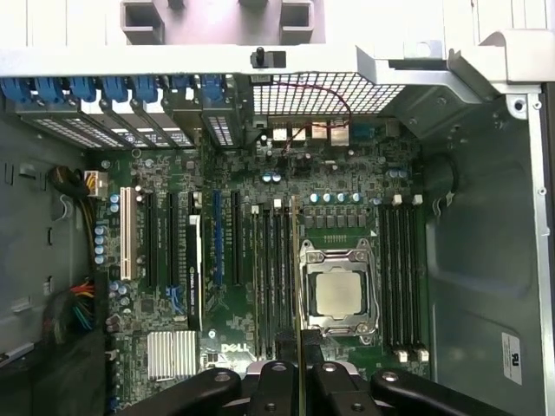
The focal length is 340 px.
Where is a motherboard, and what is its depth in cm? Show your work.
Location: (230, 249)
Edges: (108, 279), (424, 247)
Size in the image = sqrt((424 - 108)^2 + (279 - 247)^2) = 318 px
Actual size ≈ 30.8 cm
Depth = focal length * actual size / size in the image = 340 * 30.8 / 318 = 32.9 cm
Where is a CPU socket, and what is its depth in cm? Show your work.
Location: (340, 301)
Edges: (336, 250), (342, 335)
Size in the image = sqrt((342 - 336)^2 + (335 - 250)^2) = 85 px
Actual size ≈ 8.2 cm
Depth = focal length * actual size / size in the image = 340 * 8.2 / 85 = 32.8 cm
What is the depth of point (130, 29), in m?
0.313
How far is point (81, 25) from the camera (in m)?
0.355
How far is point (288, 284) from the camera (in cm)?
33.1
